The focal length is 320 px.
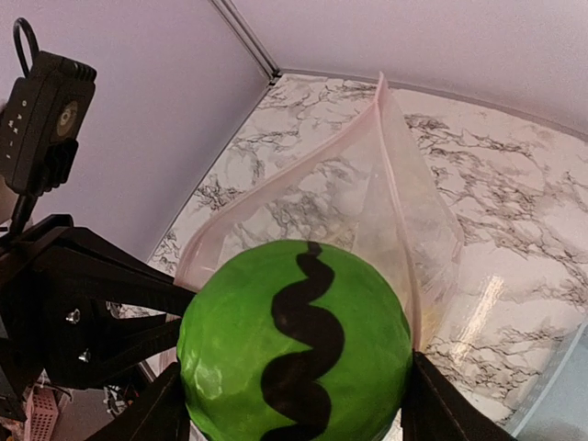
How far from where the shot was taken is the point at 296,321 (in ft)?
0.249

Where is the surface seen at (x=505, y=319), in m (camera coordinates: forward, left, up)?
(0.304, -0.263, -0.122)

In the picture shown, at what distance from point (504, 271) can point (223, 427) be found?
0.388 meters

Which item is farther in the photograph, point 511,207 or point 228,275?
point 511,207

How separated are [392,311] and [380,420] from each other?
1.29 inches

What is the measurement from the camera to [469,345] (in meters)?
0.313

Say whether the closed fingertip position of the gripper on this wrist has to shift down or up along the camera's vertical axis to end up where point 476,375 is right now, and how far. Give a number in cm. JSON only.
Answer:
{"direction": "down", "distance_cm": 13.3}

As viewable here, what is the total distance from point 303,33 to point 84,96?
0.604 metres

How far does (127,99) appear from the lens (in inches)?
22.21

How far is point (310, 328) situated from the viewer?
0.247ft

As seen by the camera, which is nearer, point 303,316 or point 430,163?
point 303,316

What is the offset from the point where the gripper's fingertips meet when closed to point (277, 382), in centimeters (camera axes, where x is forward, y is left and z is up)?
(-2.4, 0.3, 1.2)

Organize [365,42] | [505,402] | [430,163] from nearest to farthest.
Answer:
1. [505,402]
2. [430,163]
3. [365,42]

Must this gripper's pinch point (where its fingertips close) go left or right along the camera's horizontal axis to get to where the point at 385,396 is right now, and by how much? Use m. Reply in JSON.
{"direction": "right", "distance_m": 0.026}

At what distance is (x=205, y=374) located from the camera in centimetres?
7.4

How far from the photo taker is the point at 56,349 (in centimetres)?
10.5

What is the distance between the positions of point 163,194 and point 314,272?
26.80 inches

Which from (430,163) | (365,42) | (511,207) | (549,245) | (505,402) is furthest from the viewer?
(365,42)

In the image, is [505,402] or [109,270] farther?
[505,402]

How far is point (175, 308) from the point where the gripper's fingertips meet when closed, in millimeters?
60

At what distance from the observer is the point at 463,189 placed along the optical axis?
0.400m

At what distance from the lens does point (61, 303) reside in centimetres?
10.2

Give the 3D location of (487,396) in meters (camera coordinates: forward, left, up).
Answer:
(0.275, -0.233, -0.207)

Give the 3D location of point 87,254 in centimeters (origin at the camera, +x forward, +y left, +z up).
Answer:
(12.3, 9.0, -1.6)

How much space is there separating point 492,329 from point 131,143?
70.8 centimetres

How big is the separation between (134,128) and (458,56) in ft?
2.064

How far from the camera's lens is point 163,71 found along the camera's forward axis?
596 mm
